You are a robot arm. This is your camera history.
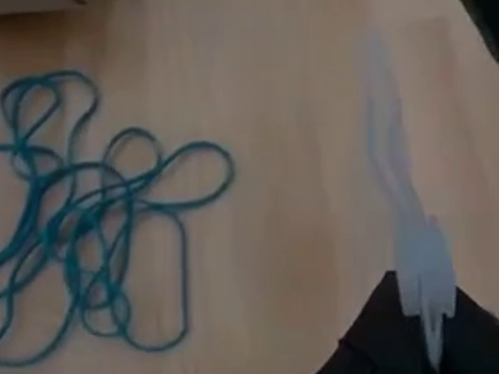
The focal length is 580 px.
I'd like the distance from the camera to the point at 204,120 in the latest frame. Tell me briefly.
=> About 32.0 cm.
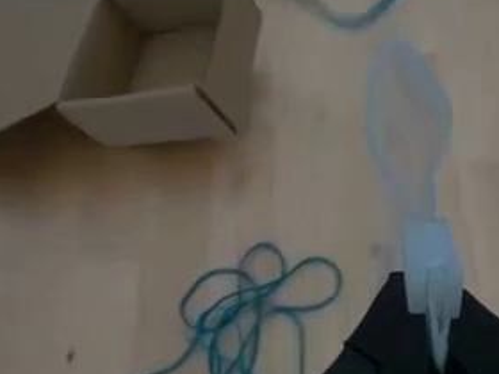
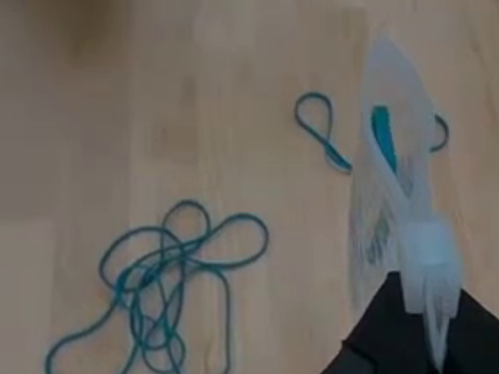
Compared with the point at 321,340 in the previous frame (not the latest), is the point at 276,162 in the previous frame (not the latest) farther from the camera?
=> Yes
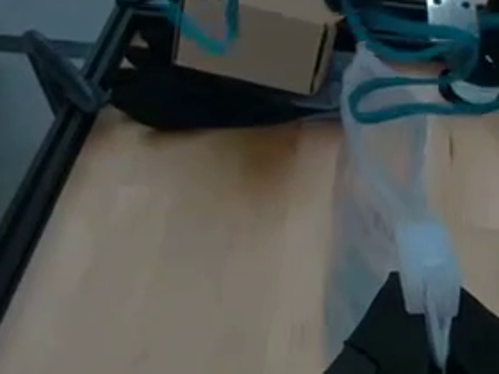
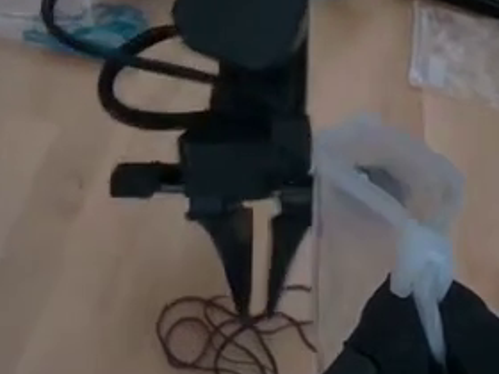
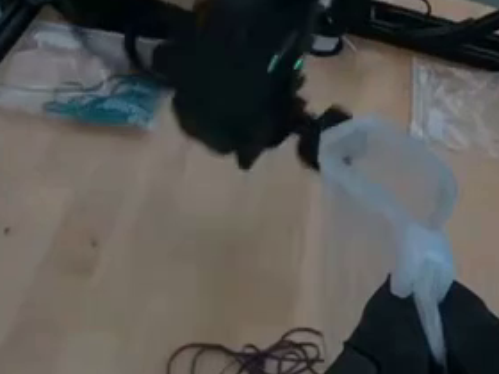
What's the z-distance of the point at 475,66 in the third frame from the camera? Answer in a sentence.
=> It's roughly 41.8 cm from the lens.
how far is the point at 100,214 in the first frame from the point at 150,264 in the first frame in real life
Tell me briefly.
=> Around 3.6 cm, point to point.
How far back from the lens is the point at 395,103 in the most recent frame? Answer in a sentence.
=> I'd estimate 71.9 cm.
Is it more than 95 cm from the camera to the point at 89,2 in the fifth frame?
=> No
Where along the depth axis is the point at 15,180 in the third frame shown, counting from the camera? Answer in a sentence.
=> I'd estimate 39.8 cm.
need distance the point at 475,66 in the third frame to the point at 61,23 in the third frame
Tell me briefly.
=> Somewhere around 30.3 cm.
